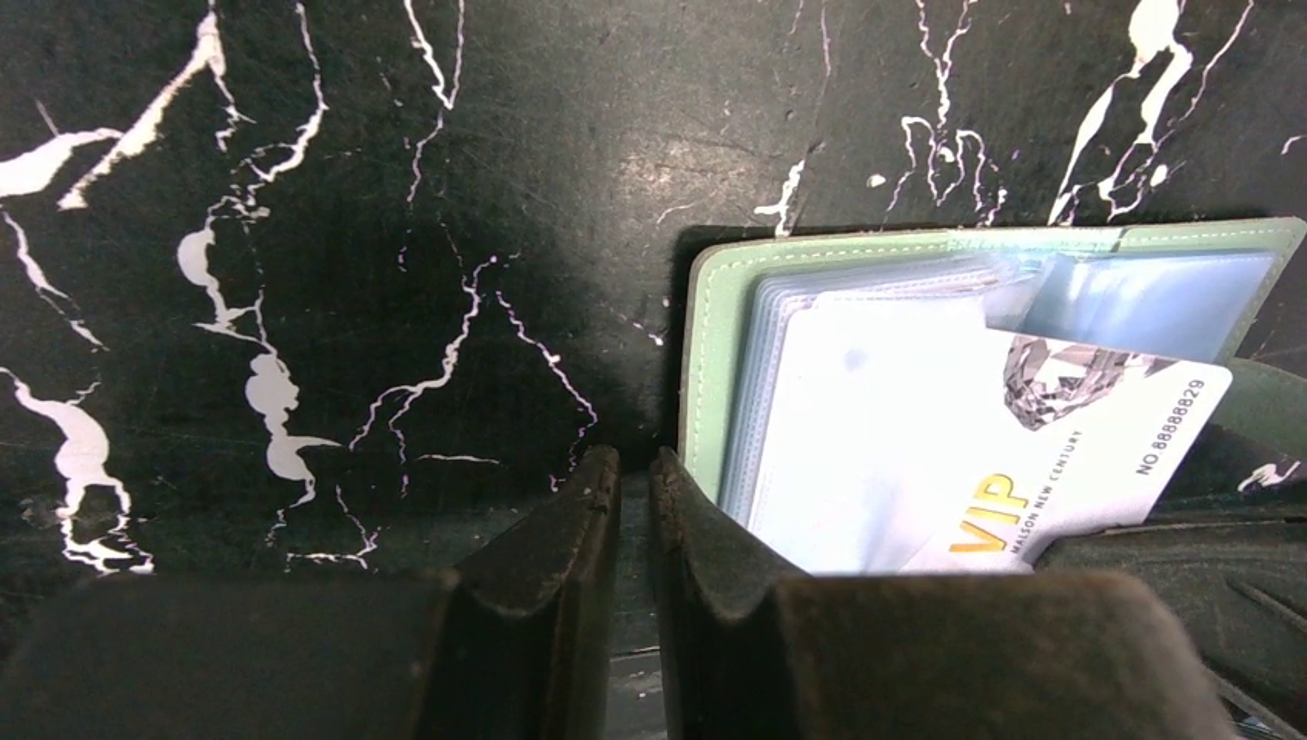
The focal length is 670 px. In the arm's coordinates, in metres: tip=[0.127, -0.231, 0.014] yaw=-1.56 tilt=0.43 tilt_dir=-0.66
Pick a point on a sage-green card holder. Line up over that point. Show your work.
Sage-green card holder: at (1264, 409)
Going straight down, the gripper lands at: (629, 453)
Gap right in the image ≈ 0.205 m
Gap up in the image ≈ -0.023 m, ignoring height (the point only appears above the landing spot because of the viewpoint)
Image right, in the arm's axes = (cos(yaw), sin(yaw)) = (cos(-1.56), sin(-1.56)) = (0.011, -1.000)
Image up, in the arm's axes = (-sin(yaw), cos(yaw)) = (1.000, 0.011)
Move = gap right · image right + gap up · image up = 0.205 · (0.011, -1.000) + (-0.023) · (1.000, 0.011) = (-0.021, -0.205) m
Target = tip + move = (0.127, -0.231) + (-0.021, -0.205) = (0.106, -0.436) m
Length of the move = √((-0.021)² + (-0.205)²) = 0.206 m
Already lined up (within 0.02 m)? 0.206 ≥ 0.02, so no
